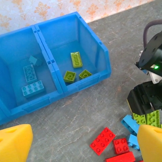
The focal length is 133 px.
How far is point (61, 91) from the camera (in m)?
0.35
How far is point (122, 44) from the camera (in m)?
0.52
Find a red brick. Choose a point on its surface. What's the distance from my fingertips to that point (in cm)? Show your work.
Where the fingertips would meet: pixel (84, 130), depth ≈ 9.4 cm
Red brick: pixel (102, 140), depth ≈ 32.7 cm
Ahead = object depth − fingertip depth = 32.7 − 9.4 = 23.3 cm
Right of the fingertips ≈ 4.8 cm
Down from the fingertips ≈ 11.3 cm
Straight-line distance = √(ahead² + right² + down²) = √(23.3² + 4.8² + 11.3²) = 26.3 cm
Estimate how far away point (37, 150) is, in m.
0.34
